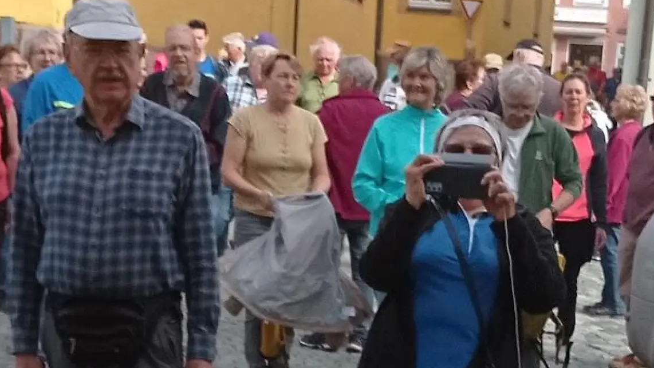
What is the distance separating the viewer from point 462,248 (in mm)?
3967

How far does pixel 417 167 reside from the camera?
12.9 feet

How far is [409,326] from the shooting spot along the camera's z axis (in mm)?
4029

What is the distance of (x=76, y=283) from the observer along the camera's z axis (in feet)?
11.5

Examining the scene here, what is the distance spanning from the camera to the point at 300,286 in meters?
6.52

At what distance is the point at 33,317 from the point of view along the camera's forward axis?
371 cm

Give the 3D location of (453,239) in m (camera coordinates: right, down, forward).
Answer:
(0.39, 0.17, 3.96)

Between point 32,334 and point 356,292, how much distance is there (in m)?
3.08

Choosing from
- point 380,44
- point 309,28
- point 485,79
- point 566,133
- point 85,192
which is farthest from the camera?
point 380,44

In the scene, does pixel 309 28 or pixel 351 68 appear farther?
pixel 309 28

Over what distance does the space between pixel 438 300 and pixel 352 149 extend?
14.1 ft

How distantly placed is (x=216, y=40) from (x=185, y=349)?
703 inches

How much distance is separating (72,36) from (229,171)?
3467 mm

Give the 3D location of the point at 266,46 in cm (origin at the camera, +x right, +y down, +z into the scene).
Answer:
(-55, -125, 1160)

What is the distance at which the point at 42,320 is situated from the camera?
3.72m

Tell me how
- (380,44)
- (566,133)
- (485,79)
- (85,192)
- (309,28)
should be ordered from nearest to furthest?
(85,192) → (566,133) → (485,79) → (309,28) → (380,44)

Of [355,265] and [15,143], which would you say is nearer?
[15,143]

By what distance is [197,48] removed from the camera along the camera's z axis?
820 centimetres

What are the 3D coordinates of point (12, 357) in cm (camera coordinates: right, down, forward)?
(-186, 103, 761)

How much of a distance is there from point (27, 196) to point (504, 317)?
1504 mm

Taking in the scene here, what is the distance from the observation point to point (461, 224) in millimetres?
4025

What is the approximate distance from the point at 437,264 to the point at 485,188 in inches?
12.1

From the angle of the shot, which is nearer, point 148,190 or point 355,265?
point 148,190
